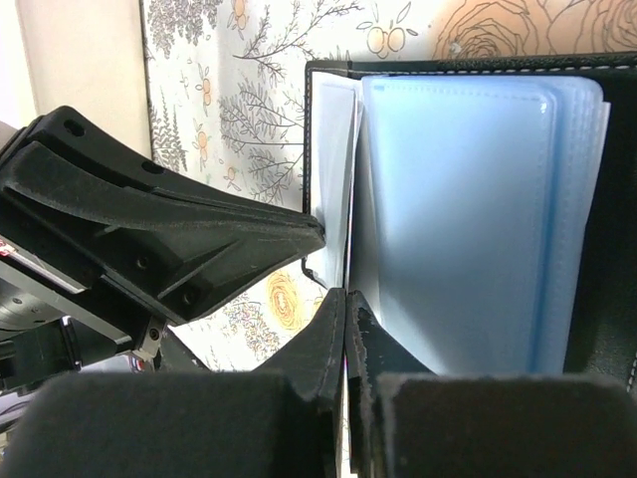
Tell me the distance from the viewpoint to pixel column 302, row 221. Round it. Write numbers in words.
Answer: Twenty centimetres.
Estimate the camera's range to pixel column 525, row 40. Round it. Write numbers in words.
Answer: Twelve centimetres.
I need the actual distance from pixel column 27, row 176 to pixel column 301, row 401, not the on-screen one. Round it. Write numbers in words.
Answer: Sixteen centimetres.
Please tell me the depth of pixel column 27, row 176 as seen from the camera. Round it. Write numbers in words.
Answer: Sixteen centimetres.
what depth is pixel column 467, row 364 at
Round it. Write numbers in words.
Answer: Thirteen centimetres.
